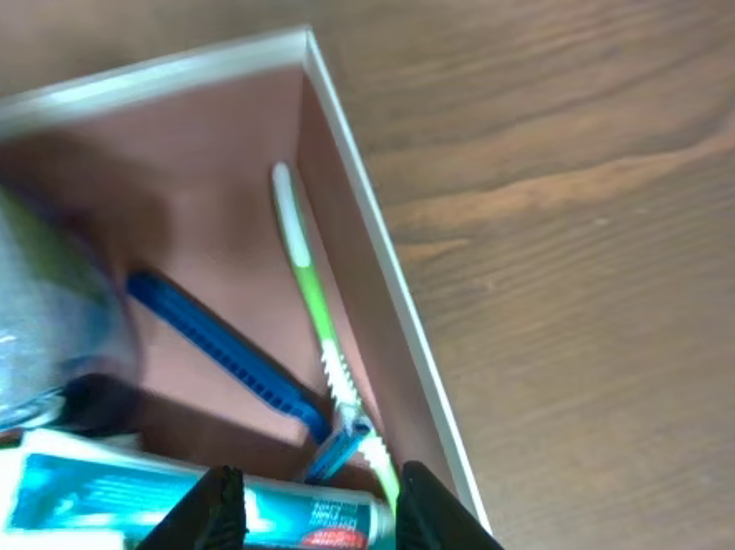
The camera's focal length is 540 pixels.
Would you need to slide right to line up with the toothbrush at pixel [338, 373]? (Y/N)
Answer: Y
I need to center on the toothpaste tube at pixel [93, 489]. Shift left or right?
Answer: left
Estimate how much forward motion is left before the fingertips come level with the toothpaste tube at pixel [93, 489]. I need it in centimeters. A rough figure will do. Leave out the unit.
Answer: 6
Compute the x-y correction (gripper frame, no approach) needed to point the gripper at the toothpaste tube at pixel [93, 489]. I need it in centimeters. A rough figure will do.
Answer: left: 7, then down: 6
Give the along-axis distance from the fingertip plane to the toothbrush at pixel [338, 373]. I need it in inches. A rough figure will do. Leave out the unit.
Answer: 4
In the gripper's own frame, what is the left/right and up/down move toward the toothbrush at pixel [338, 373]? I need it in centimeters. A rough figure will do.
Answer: right: 1, then down: 5
